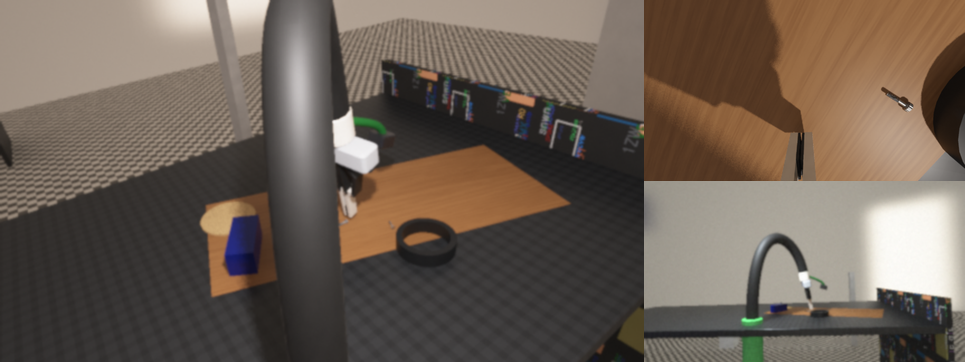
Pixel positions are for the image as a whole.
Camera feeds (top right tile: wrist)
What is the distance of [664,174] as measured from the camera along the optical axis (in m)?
0.16

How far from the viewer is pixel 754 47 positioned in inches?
4.86

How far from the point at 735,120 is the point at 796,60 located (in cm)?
7.2

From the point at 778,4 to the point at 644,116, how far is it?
0.15 m

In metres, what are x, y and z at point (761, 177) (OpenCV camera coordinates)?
(-0.039, 0.080, 0.155)

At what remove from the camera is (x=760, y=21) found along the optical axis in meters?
0.12

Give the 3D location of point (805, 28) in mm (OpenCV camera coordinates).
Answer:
(0, -44, 117)

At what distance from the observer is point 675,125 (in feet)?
0.48

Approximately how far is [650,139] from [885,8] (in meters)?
0.22

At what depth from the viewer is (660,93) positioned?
0.14 metres

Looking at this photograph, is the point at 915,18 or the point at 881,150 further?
the point at 881,150

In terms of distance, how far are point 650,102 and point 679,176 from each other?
7.6 centimetres

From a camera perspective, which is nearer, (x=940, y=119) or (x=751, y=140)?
(x=940, y=119)

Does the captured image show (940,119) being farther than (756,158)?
No

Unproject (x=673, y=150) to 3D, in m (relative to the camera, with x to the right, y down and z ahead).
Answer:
(-0.122, 0.056, 0.156)

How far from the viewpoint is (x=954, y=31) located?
109mm

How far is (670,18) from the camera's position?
4.85 inches

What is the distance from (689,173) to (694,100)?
7.8 cm

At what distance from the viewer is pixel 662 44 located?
12.9cm

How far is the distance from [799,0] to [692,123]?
0.441 ft

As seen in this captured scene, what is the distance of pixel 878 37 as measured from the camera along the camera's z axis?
11.4cm
